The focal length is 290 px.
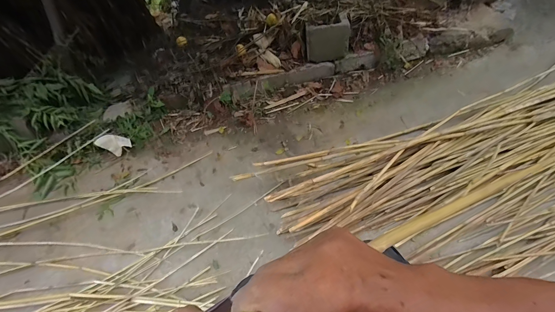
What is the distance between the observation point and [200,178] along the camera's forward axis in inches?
48.65

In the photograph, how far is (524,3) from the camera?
1.717 metres

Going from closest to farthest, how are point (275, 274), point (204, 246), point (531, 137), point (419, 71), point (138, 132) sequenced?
1. point (275, 274)
2. point (204, 246)
3. point (531, 137)
4. point (138, 132)
5. point (419, 71)

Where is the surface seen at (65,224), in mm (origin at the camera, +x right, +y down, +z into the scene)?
(-836, 272, 1142)

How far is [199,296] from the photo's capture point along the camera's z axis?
911mm

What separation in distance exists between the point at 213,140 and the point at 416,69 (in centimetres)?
121.4

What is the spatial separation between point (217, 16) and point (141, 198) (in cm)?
142.9

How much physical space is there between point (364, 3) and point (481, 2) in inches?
30.01

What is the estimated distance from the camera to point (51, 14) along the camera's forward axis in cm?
158.9

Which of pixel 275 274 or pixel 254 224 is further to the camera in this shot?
pixel 254 224

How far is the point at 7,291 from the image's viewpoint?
0.978 meters

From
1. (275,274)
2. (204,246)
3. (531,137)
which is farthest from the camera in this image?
(531,137)

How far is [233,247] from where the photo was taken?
1022 mm

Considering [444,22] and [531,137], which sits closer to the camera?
[531,137]

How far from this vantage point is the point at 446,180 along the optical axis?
1.061m

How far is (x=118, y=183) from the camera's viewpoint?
4.086 ft

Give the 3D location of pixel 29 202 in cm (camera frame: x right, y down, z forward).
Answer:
(-106.0, 19.9, 123.7)

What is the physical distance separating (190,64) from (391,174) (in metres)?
1.176

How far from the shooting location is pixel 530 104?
1.192 m

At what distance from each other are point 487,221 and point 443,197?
5.75 inches

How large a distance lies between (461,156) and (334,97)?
2.188 ft

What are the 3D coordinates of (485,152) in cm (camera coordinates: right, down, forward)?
(79.3, -1.5, 110.2)

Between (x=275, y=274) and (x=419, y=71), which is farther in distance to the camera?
(x=419, y=71)
